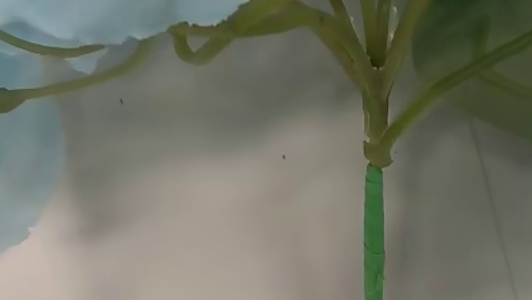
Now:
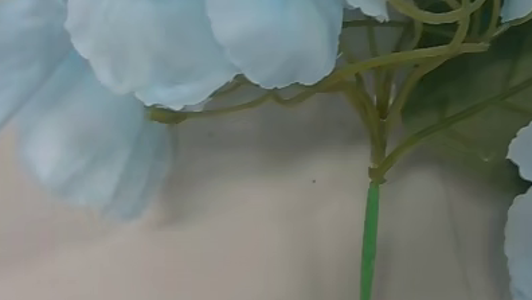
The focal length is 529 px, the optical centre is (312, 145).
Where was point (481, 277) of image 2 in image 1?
out of view
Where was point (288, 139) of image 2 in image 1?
[245, 98]
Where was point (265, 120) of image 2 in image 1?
[207, 72]
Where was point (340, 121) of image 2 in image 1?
[323, 66]
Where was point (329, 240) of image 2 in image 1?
[319, 235]
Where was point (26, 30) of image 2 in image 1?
out of view
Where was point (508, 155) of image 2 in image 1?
out of view
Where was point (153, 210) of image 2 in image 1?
[58, 216]
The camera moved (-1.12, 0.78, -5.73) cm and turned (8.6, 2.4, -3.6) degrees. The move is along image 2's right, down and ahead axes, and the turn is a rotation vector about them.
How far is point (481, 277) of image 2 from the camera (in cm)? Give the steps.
In image 1: out of view, so can't triangulate
Depth by eye ≈ 19.1 cm
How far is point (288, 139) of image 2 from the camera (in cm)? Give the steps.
In image 1: (245, 98)
Lens distortion: small
With the camera's turn undone = (245, 98) rotated by (-8.6, -2.4, 3.6) degrees = (223, 173)
Shift in x = 223 - 288 = -65 px
Pixels from centre = 223 - 312 = -89 px
Depth = (focal length × move right - pixels from centre × move ahead) / shift = (529 × (-1.12) - (-89) × (-5.73)) / (-65) = (-592.48 - 509.97) / (-65) = -1102.45 / (-65) = 17.0 cm
